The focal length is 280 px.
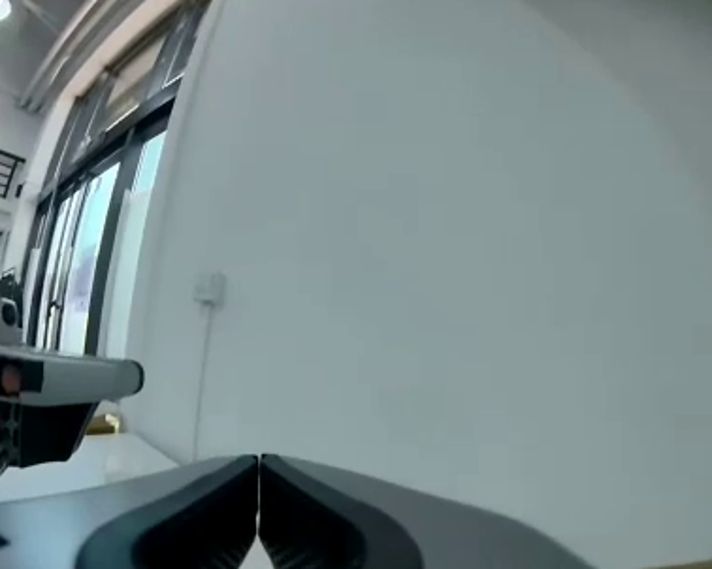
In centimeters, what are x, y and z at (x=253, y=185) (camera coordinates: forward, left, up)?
(72.8, 26.6, 27.7)

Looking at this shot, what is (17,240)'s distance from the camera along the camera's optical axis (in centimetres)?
205.6

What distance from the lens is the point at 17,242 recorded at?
2055mm

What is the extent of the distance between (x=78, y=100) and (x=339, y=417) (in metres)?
5.59

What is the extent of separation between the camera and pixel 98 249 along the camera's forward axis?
1.34 m

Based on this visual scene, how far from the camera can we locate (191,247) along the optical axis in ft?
2.45

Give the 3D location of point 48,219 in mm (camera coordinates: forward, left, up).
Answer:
(1938, 3247, 870)

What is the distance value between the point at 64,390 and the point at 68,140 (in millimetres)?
4855

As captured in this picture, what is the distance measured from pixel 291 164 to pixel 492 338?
59.9 cm

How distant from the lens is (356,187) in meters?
0.64

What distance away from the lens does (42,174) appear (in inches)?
92.10

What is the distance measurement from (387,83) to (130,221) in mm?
1659

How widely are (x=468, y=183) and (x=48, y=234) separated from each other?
12.094ft

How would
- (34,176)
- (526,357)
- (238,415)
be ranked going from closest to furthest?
(526,357)
(238,415)
(34,176)

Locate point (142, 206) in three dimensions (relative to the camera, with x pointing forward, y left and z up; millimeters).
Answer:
(1409, 1268, 531)

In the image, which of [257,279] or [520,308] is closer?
[520,308]

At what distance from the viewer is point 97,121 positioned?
2.21 metres

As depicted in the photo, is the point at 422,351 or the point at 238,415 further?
the point at 238,415

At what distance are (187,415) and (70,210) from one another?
2.62 meters

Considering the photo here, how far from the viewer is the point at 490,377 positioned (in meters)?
0.49

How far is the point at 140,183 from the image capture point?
1520 millimetres

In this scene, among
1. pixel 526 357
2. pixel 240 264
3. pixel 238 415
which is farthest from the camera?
pixel 240 264

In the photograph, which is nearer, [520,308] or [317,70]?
[520,308]
